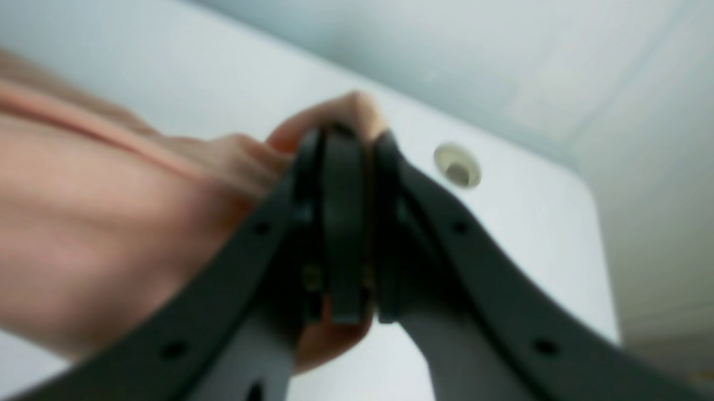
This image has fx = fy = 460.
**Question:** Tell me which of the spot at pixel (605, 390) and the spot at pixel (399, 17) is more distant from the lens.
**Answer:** spot at pixel (399, 17)

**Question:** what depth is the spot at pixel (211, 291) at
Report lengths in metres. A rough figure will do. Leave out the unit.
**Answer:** 0.07

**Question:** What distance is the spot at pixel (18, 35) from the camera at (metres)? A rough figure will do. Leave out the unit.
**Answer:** 0.43

